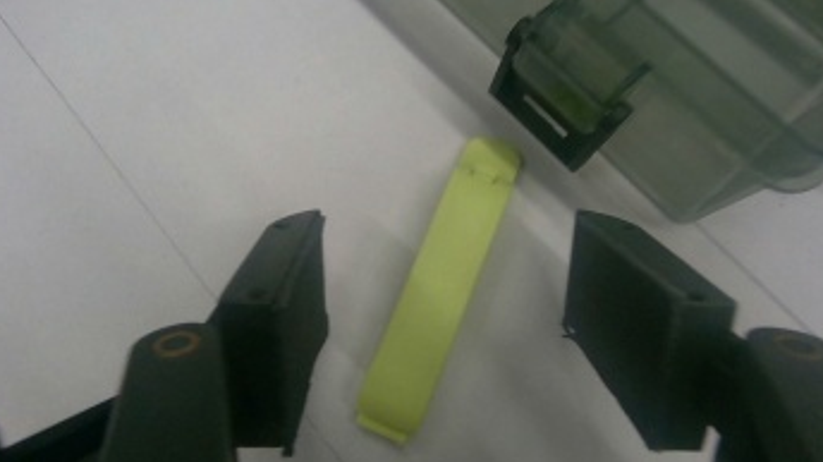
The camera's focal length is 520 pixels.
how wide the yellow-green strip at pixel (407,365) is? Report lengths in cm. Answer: I'd put it at 1.2 centimetres.
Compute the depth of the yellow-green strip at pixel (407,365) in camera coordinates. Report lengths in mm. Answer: Maybe 98 millimetres.
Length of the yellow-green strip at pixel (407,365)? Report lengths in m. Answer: It's 0.068 metres long.
